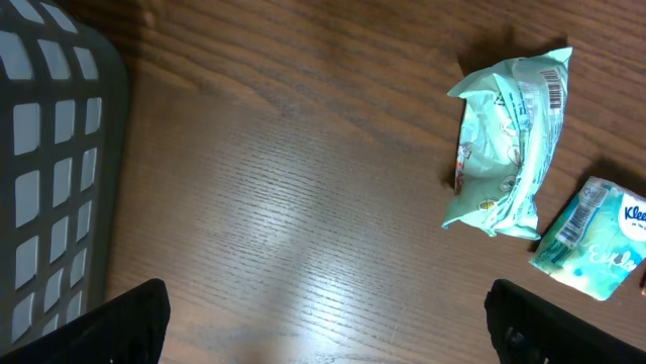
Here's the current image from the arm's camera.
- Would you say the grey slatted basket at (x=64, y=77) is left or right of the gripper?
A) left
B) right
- A)
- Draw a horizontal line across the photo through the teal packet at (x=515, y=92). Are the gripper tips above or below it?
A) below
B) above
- A)
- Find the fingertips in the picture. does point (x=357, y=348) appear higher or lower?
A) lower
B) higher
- A)
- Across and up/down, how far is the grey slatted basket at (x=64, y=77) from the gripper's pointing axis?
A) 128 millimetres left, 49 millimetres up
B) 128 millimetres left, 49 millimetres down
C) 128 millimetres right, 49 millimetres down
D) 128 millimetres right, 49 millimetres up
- A)
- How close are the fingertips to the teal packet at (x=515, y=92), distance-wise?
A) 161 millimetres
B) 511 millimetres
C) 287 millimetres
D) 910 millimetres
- A)
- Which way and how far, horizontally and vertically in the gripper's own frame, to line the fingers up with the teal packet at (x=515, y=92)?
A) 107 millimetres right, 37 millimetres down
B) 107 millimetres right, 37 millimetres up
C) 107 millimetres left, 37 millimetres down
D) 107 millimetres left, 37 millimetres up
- B)
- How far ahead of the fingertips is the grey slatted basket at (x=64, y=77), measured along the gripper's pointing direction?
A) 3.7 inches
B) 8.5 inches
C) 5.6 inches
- A)
